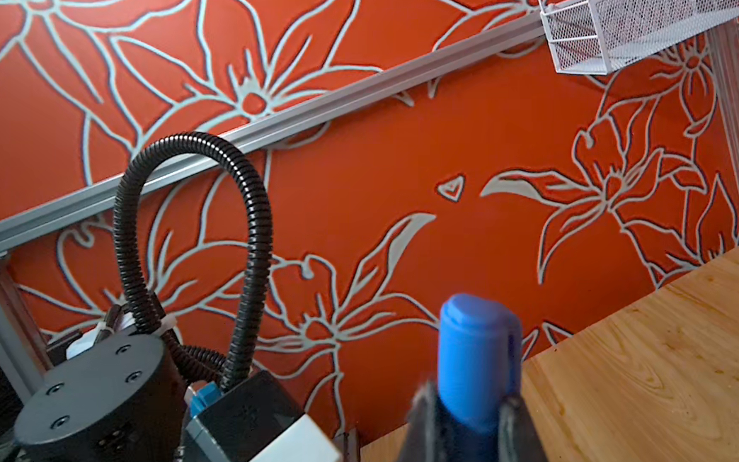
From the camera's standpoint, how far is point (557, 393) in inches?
24.44

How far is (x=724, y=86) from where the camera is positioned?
2.125 feet

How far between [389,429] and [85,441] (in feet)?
1.91

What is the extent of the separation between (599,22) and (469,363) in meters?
0.51

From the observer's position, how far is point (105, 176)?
0.65 metres

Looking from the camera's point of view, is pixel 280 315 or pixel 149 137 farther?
pixel 280 315

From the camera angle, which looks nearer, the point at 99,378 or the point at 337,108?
the point at 99,378

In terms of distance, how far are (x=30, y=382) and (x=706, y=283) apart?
35.03 inches

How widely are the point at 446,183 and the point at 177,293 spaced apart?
1.217 feet

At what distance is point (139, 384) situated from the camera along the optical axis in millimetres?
248

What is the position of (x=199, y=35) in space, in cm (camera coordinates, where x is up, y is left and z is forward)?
(22.8, 20.2, 61.1)

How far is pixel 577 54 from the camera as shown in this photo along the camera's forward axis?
568mm

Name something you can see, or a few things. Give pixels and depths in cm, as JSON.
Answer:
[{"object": "blue cap", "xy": [476, 355], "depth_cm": 8.9}]

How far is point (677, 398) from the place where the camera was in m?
0.52

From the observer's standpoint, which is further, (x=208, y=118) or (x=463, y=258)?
(x=463, y=258)

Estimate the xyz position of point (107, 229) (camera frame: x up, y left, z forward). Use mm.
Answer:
(10, 308, 670)

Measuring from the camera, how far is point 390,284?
2.328ft

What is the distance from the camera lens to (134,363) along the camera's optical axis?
0.26 meters
